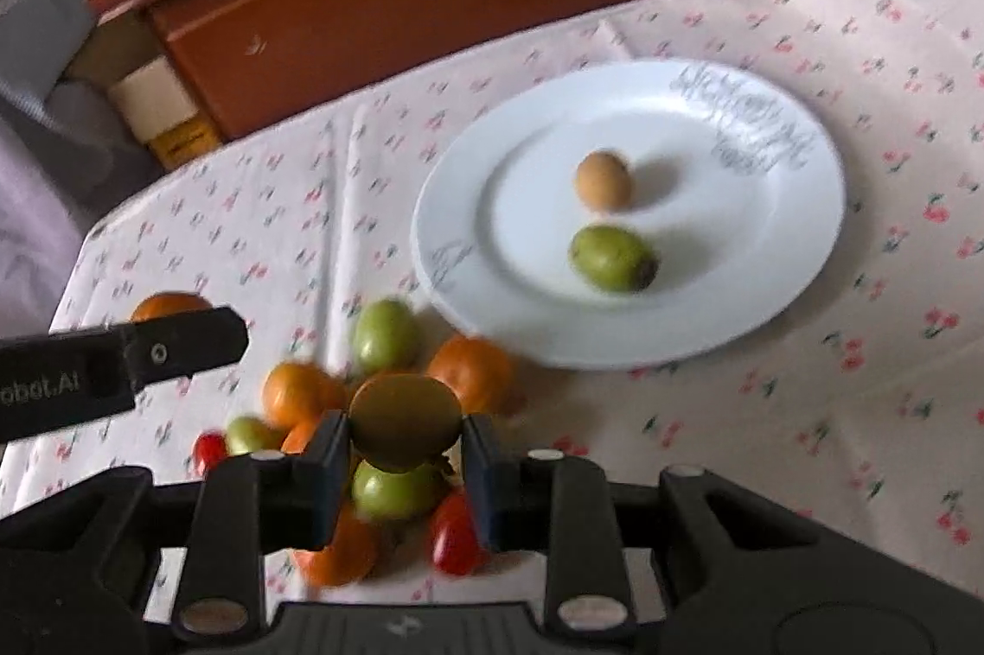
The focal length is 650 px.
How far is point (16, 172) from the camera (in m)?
0.56
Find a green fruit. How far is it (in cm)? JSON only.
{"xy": [612, 259], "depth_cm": 23.7}
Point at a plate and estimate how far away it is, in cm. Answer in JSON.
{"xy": [740, 266], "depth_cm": 23.4}
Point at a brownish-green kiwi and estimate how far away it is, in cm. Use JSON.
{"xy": [405, 419], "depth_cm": 14.0}
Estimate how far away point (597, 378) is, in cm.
23.5
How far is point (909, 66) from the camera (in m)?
0.25
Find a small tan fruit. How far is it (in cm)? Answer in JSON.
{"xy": [603, 181], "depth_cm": 27.4}
